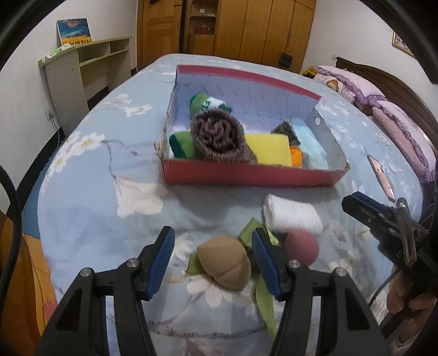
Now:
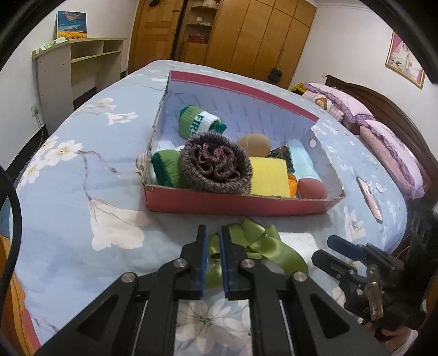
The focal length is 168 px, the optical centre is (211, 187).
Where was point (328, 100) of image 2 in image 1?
[339, 82]
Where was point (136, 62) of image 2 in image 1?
[145, 59]
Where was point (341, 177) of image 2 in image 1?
[347, 152]
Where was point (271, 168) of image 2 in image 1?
[274, 142]
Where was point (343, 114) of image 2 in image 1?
[355, 95]
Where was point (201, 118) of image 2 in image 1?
[208, 103]
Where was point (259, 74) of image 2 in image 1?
[269, 60]
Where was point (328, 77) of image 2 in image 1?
[337, 59]
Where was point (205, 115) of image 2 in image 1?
[211, 100]
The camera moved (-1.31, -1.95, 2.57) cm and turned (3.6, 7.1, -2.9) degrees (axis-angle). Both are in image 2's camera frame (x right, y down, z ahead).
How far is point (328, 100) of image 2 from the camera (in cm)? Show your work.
In image 1: (339, 82)
Lens distortion: too large to triangulate
Depth ≈ 105.8 cm
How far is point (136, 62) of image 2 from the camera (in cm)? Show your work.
In image 1: (145, 59)
Lens distortion: too large to triangulate
Depth ≈ 229.7 cm
